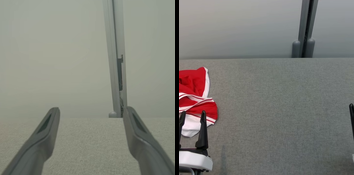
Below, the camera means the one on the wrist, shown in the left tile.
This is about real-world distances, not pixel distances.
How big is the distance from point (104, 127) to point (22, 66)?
1.788 ft

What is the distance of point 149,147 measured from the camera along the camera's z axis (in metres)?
0.073

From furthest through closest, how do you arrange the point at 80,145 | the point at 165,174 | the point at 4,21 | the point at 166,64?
1. the point at 4,21
2. the point at 166,64
3. the point at 80,145
4. the point at 165,174

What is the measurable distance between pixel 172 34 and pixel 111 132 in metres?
0.458

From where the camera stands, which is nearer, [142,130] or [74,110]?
[142,130]

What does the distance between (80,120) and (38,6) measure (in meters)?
0.509

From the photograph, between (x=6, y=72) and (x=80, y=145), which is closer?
(x=80, y=145)

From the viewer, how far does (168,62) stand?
61.9 cm

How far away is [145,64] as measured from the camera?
0.643 meters

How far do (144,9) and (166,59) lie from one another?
0.202 meters

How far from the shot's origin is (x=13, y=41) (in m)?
0.728

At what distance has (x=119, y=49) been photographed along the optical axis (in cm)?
65.3

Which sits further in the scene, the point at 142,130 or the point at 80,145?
the point at 80,145

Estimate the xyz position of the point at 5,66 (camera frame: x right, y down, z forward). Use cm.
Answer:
(-40.3, -10.3, 77.5)

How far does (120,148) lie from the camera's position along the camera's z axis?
30.3 cm

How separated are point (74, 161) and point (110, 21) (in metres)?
0.534

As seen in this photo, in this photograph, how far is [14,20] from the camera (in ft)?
2.293

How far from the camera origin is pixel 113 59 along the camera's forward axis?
66.3 centimetres

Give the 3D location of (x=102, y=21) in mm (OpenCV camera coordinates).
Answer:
(59, -257, 629)

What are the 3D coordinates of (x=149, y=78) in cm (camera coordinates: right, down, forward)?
(25.9, -3.8, 65.5)

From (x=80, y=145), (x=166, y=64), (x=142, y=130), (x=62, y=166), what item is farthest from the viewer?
(x=166, y=64)

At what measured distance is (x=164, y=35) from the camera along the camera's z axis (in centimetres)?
59.6

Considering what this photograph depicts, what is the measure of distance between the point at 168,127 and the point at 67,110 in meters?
0.507
